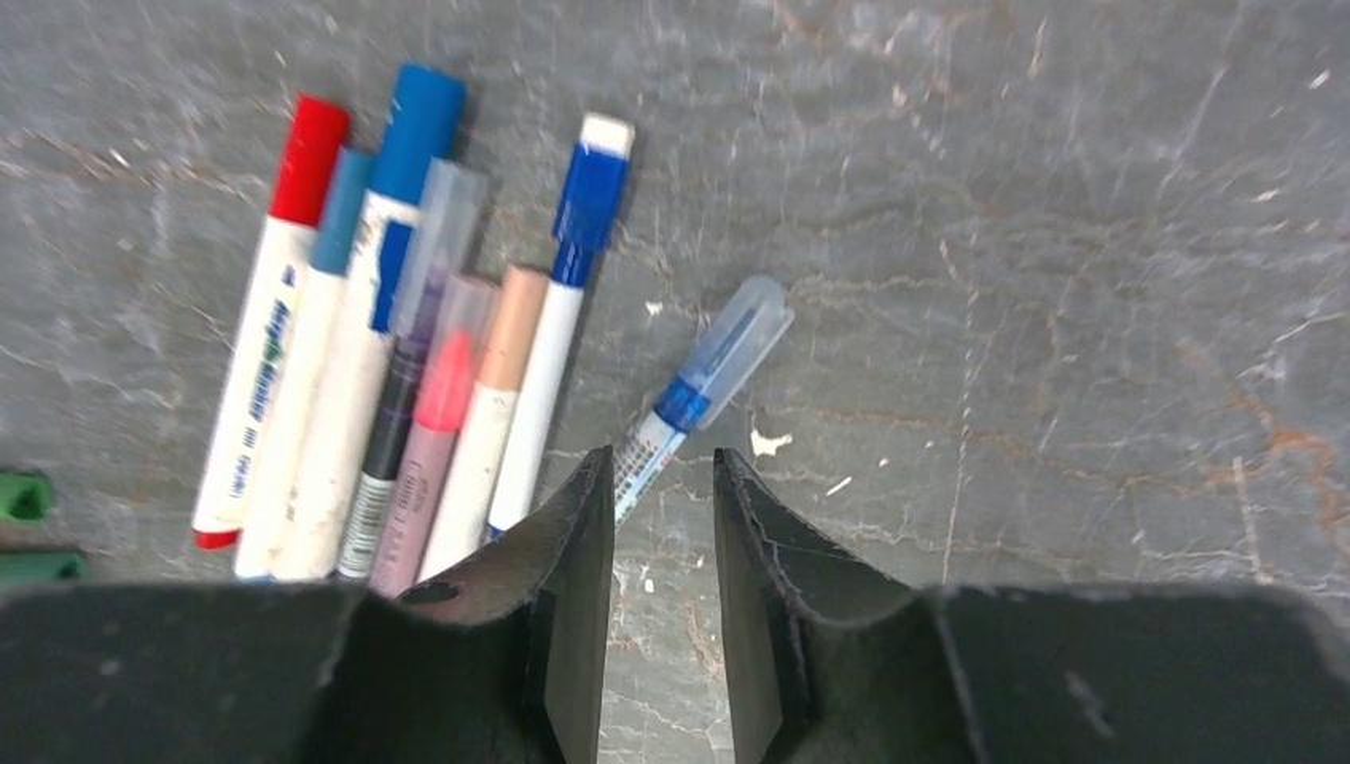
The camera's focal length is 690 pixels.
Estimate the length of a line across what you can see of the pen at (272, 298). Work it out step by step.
Actual size ≈ 12.1 cm
Opposite edges: (205, 548), (325, 103)
Size in pixels = √((325 - 205)² + (548 - 103)²) = 461 px
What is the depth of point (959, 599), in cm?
3.4
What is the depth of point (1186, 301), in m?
0.171
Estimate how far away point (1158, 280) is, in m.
0.170
